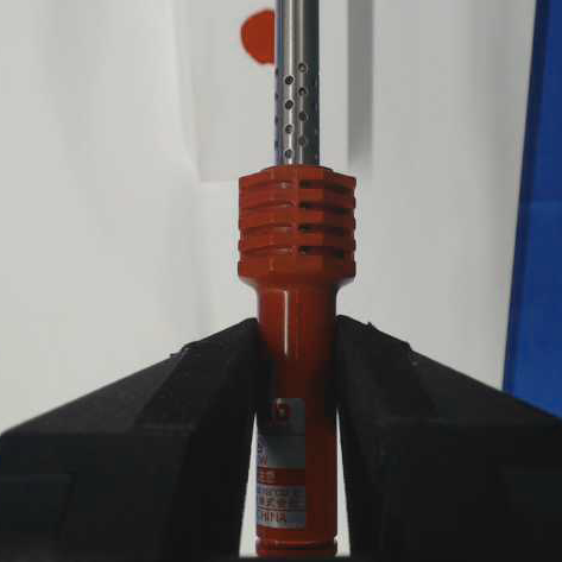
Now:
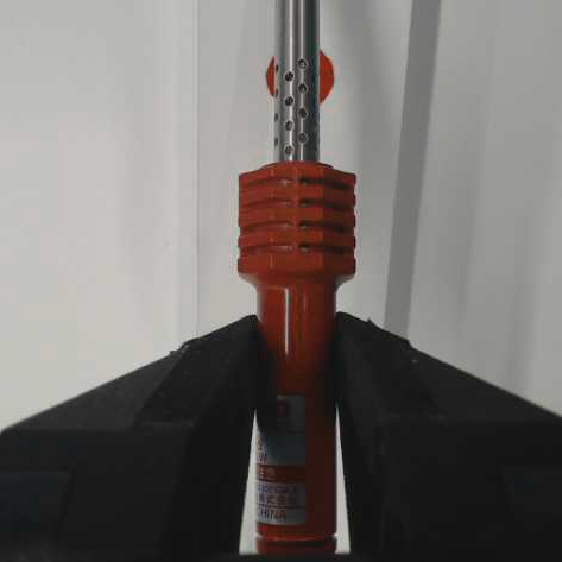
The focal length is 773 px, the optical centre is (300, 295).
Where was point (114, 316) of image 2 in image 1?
[113, 73]
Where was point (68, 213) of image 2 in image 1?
out of view
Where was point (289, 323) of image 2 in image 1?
moved
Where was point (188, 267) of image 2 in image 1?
[172, 26]
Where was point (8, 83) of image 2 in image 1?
out of view
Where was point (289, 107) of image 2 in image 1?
moved
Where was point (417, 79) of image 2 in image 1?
out of view
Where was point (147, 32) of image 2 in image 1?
out of view
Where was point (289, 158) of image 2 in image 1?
moved
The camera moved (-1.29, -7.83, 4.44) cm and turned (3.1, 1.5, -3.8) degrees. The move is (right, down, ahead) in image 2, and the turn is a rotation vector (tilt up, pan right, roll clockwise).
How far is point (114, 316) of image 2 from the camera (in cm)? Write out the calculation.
In image 1: (113, 73)
Lens distortion: small
Corrected for the turn = (113, 73) rotated by (-3.1, -1.5, 3.8) degrees = (108, 104)
Disparity in y = 104 − 316 = -212 px
Pixels from centre = 104 − 295 = -191 px
Depth = (focal length × move down − pixels from centre × move ahead) / disparity = (773 × (-7.83) − (-191) × 4.44) / (-212) = (-6052.59 − (-848.04)) / (-212) = -5204.55 / (-212) = 24.5 cm
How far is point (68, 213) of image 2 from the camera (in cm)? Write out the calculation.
In image 1: out of view, so can't triangulate
Estimated depth ≈ 23.3 cm
